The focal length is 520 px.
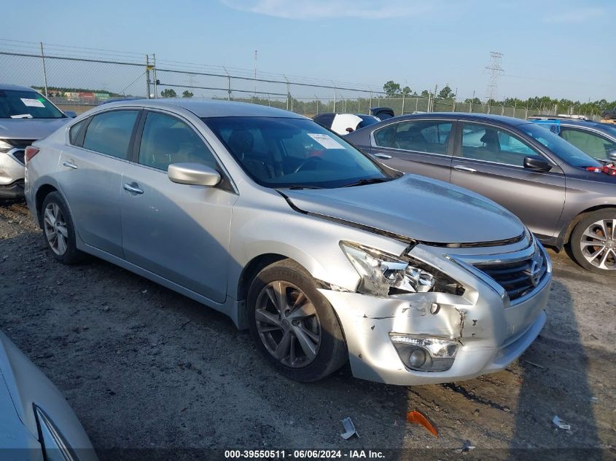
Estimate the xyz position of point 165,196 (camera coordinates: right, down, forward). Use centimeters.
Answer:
(-103, -25, 371)

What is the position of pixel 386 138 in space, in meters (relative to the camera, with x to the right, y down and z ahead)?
(1.06, -1.24, 6.97)

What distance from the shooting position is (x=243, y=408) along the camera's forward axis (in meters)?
2.89

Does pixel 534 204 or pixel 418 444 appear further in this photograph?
pixel 534 204

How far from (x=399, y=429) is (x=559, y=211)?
12.7 ft

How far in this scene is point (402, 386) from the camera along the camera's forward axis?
3197mm

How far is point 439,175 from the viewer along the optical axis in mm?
6355

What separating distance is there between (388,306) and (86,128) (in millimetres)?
3476

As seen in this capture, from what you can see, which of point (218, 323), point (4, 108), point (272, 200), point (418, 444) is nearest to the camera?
point (418, 444)

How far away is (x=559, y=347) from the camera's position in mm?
3793

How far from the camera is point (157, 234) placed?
3783 millimetres

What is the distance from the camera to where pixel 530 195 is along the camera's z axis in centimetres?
576

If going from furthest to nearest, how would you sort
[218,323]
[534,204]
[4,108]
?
[4,108], [534,204], [218,323]

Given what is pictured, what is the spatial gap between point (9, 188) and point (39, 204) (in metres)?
1.99

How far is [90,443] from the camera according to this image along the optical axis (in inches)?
76.9

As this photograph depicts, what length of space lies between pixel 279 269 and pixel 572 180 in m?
4.08

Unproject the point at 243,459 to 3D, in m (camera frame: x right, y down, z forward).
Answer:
(-0.31, 1.12, 2.54)

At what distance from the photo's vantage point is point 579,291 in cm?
501

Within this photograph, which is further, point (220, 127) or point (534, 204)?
point (534, 204)

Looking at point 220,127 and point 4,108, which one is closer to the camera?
point 220,127

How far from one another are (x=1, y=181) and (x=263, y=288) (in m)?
5.17

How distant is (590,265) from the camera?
5656mm

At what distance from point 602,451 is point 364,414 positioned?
4.02 feet
